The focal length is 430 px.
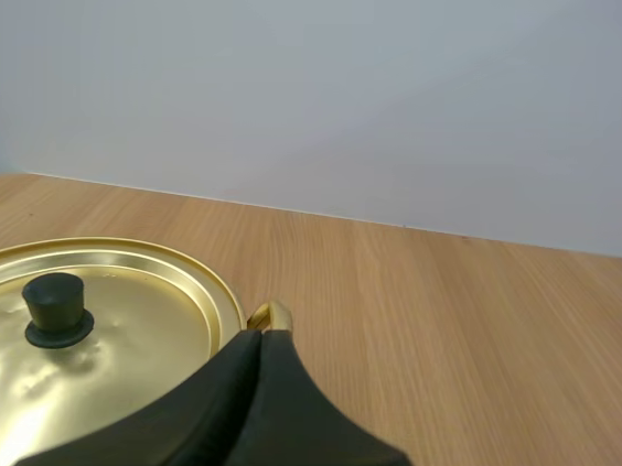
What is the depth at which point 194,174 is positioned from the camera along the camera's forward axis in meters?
0.484

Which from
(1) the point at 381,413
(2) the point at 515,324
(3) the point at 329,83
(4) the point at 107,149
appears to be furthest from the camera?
(4) the point at 107,149

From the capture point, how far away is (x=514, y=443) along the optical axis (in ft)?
0.878

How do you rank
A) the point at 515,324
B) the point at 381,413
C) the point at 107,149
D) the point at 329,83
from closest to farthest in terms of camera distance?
the point at 381,413 → the point at 515,324 → the point at 329,83 → the point at 107,149

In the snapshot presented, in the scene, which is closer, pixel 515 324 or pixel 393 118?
pixel 515 324

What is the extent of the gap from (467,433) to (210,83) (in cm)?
37.8

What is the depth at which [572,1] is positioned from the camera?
0.380 m

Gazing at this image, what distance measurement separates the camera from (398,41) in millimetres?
402

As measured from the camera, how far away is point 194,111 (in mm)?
445

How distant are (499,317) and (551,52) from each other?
0.255 metres

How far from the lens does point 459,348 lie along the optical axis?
0.338 meters

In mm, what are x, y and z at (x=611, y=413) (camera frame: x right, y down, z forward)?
(214, 129, 300)

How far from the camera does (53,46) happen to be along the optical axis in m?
0.416

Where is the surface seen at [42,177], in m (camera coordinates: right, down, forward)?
(-0.306, -0.063, 0.485)

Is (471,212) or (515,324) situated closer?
(515,324)

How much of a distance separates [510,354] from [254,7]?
0.373 m

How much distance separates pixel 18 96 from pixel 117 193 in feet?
0.447

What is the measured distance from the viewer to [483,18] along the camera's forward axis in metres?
0.389

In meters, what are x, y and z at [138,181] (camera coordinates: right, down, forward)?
(-0.198, -0.059, 0.491)

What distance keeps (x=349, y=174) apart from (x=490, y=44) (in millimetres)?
185

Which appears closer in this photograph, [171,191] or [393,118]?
[393,118]

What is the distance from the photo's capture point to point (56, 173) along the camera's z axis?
0.490 meters

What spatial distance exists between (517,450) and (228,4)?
0.420 meters
